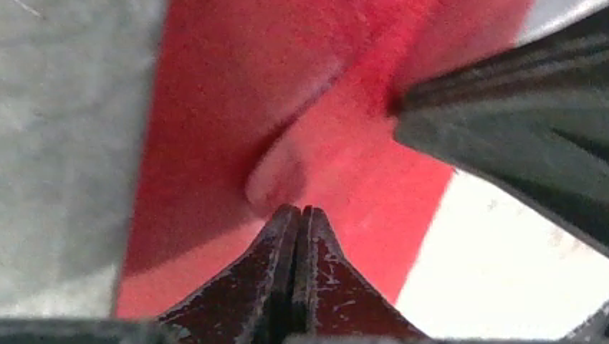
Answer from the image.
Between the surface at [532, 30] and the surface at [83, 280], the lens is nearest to the surface at [83, 280].
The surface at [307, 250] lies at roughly eleven centimetres from the camera.
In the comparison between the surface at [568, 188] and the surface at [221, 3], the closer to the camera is the surface at [221, 3].
